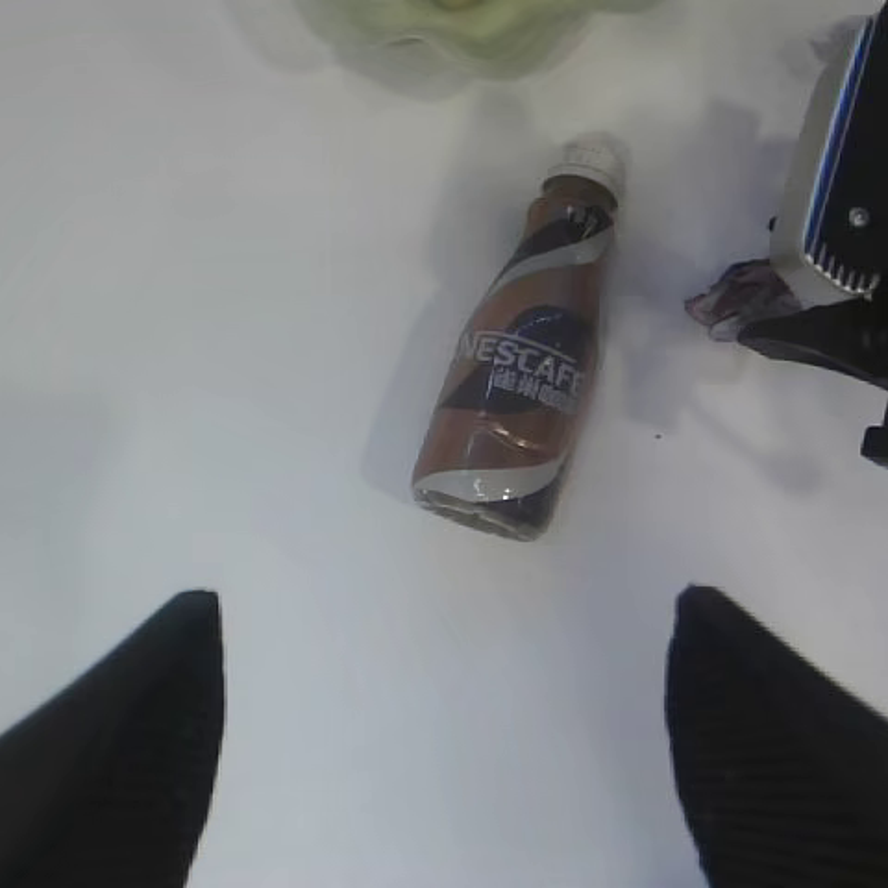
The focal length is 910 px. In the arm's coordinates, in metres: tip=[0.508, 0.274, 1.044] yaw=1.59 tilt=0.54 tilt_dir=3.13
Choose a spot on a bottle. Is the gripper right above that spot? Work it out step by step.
Bottle: at (509, 415)
Going straight down, the gripper lands at: (428, 597)
Gap right in the picture ≈ 0.029 m
Gap up in the picture ≈ 0.069 m
Picture right, in the arm's axes = (cos(yaw), sin(yaw)) = (cos(1.59), sin(1.59)) = (-0.019, 1.000)
Picture up, in the arm's axes = (-sin(yaw), cos(yaw)) = (-1.000, -0.019)
Move = gap right * picture right + gap up * picture up = 0.029 * (-0.019, 1.000) + 0.069 * (-1.000, -0.019) = (-0.070, 0.028) m
New position = tip + move = (0.508, 0.274) + (-0.070, 0.028) = (0.438, 0.302) m
Distance to move = sqrt((-0.070)^2 + 0.028^2) = 0.075 m
Lined up (within 0.02 m)? 0.075 >= 0.02, so no
